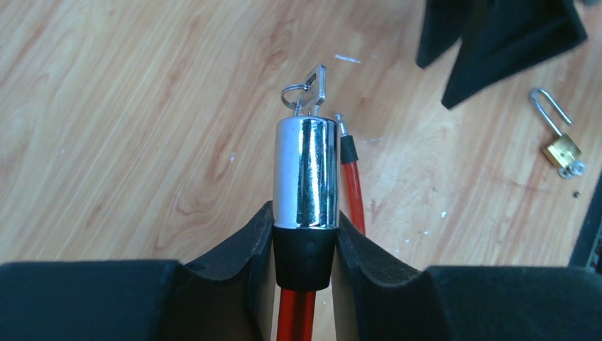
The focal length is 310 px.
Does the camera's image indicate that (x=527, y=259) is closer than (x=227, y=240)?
No

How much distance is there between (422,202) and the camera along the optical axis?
0.308 meters

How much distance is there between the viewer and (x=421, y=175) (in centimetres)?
31.1

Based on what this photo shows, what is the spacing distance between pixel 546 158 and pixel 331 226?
0.327m

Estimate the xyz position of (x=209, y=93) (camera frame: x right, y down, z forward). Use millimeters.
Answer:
(-98, -81, 309)

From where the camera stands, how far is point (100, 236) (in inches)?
11.28

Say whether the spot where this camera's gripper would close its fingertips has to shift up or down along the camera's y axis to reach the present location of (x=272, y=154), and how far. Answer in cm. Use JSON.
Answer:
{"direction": "up", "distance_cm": 3.7}

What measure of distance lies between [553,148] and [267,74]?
0.303 m

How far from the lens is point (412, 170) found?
31.1cm

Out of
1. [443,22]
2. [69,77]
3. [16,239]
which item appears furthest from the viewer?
[69,77]

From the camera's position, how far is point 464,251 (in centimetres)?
30.5

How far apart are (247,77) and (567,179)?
35.2 cm

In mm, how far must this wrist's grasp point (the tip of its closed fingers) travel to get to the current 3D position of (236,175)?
167

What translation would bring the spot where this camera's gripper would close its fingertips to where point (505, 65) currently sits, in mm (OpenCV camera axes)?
(126, -86, 41)

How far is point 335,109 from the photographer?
0.313m

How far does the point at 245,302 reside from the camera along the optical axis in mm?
66

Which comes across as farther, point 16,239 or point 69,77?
point 69,77

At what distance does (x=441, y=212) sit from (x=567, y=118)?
175 mm

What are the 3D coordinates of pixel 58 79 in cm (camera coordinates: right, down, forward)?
(-24.7, -9.4, 30.1)

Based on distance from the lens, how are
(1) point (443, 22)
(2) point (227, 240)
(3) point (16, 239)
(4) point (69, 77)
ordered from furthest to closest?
(4) point (69, 77) > (3) point (16, 239) > (1) point (443, 22) > (2) point (227, 240)

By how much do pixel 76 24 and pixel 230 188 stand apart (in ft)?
0.760

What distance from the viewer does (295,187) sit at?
0.343 ft

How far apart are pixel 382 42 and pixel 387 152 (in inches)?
4.71

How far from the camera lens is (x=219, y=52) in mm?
314

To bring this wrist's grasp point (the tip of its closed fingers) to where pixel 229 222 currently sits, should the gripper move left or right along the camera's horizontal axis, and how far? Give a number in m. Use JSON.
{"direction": "left", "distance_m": 0.073}

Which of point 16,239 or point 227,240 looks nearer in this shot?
point 227,240

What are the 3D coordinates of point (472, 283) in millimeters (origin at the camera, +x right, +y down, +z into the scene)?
(18, 12, 33)
